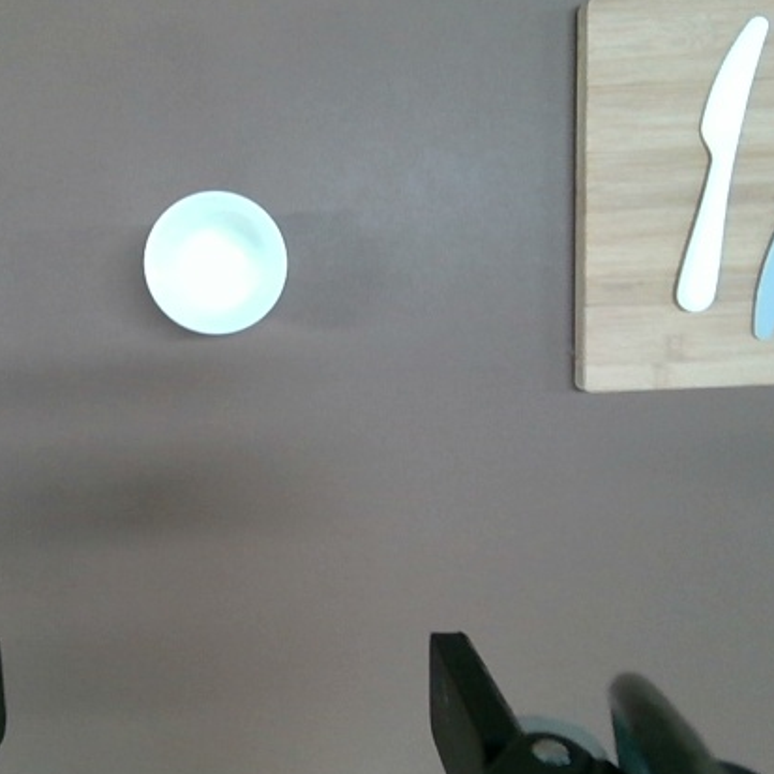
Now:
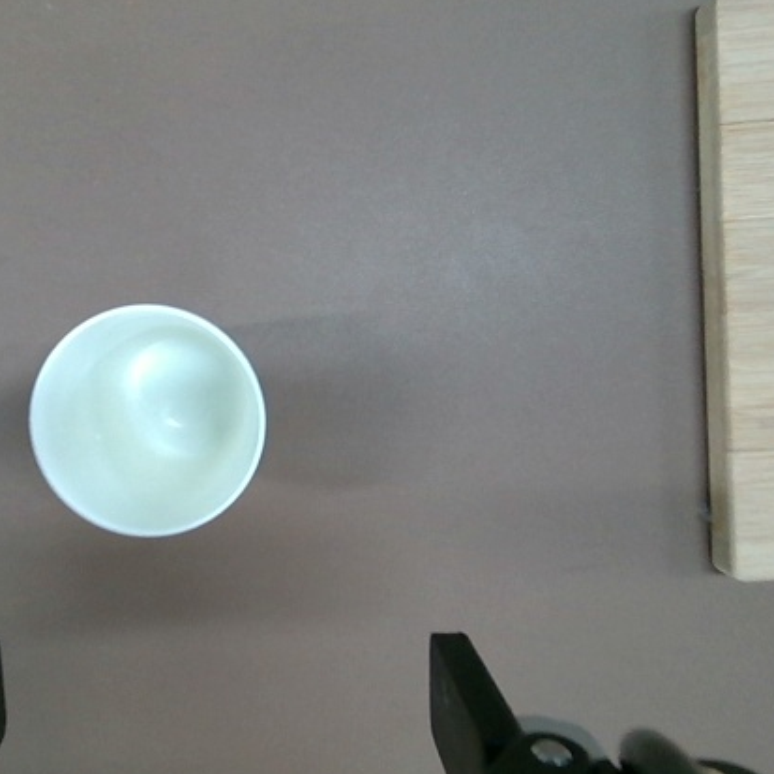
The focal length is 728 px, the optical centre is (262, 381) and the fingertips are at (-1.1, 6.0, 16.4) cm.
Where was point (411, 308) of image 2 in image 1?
[381, 207]
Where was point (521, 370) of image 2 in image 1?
[454, 250]
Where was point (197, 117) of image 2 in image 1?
[240, 72]
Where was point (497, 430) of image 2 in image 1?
[436, 291]
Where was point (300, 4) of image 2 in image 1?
out of view
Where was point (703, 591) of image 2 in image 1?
[568, 403]
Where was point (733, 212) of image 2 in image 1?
[593, 147]
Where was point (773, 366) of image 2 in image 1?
[614, 250]
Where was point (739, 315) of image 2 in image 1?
[594, 215]
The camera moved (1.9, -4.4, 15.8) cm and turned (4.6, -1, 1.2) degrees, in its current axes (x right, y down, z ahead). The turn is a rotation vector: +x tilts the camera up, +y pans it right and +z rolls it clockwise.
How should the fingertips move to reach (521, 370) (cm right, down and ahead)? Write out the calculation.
Match in image 1: (454, 250)
Lens distortion: small
Corrected for the turn = (454, 250) rotated by (-4.6, 1, -1.2) degrees = (463, 305)
Shift in y = 305 - 370 = -65 px
Pixels from centre = 305 - 381 = -76 px
Depth = (focal length * move down - pixels from centre * move ahead) / shift = (728 * (-4.4) - (-76) * 15.8) / (-65) = (-3203.2 - (-1200.8)) / (-65) = -2002.4 / (-65) = 30.8 cm
Right of the camera = (x - centre x) * depth / focal length = (521 - 262) * 30.8 / 728 = 11.0 cm
Down from the camera = (y - centre y) * depth / focal length = (370 - 381) * 30.8 / 728 = -0.5 cm
From the fingertips = (right, down, depth) - fingertips = (11.0, -0.5, 30.8) - (-1.1, 6.0, 16.4) = (12.1, -6.5, 14.4) cm
Between the fingers? no
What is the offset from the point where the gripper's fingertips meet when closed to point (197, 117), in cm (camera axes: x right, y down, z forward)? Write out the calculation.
Match in image 1: (240, 72)
Lens distortion: small
Corrected for the turn = (240, 72) rotated by (-4.6, 1, -1.2) degrees = (248, 139)
Shift in x = 248 - 197 = 51 px
Pixels from centre = 248 - 262 = -14 px
Depth = (focal length * move right - pixels from centre * move ahead) / shift = (728 * 1.9 - (-14) * 15.8) / 51 = (1383.2 - (-221.2)) / 51 = 1604.4 / 51 = 31.5 cm
Right of the camera = (x - centre x) * depth / focal length = (197 - 262) * 31.5 / 728 = -2.8 cm
Down from the camera = (y - centre y) * depth / focal length = (117 - 381) * 31.5 / 728 = -11.4 cm
From the fingertips = (right, down, depth) - fingertips = (-2.8, -11.4, 31.5) - (-1.1, 6.0, 16.4) = (-1.7, -17.4, 15.1) cm
Between the fingers? no
